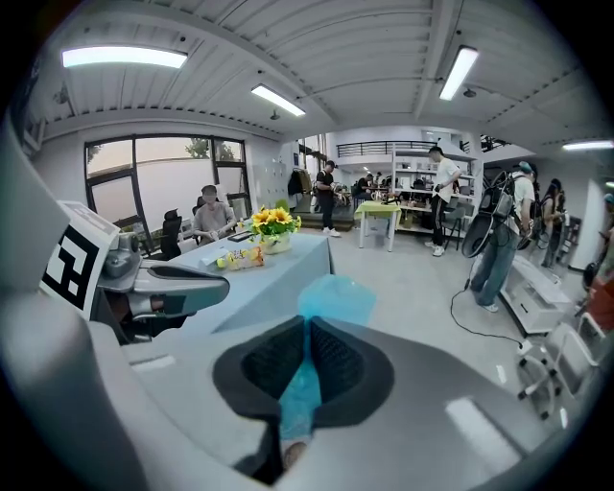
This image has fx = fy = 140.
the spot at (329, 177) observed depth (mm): 2832
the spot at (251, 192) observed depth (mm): 3704
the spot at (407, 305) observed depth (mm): 1152
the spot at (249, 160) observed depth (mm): 3362
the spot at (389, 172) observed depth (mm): 4635
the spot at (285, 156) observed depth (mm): 4408
